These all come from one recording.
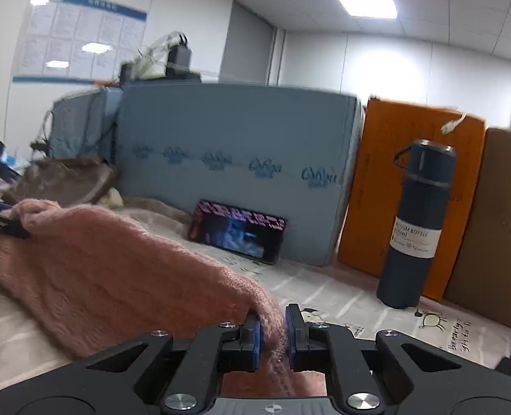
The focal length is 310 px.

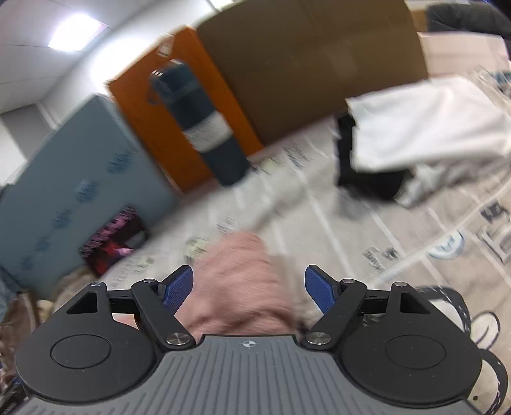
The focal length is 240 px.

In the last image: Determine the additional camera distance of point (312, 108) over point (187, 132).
0.06 m
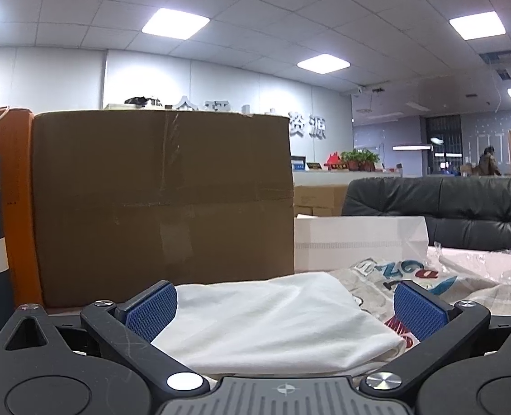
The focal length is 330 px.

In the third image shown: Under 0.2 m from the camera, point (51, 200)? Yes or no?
no
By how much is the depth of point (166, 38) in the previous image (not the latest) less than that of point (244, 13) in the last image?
2.69 m
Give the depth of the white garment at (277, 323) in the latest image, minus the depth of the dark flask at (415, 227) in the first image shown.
-0.07 m
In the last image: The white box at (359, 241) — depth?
0.62 m
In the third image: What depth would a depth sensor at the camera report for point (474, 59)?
3.56 m
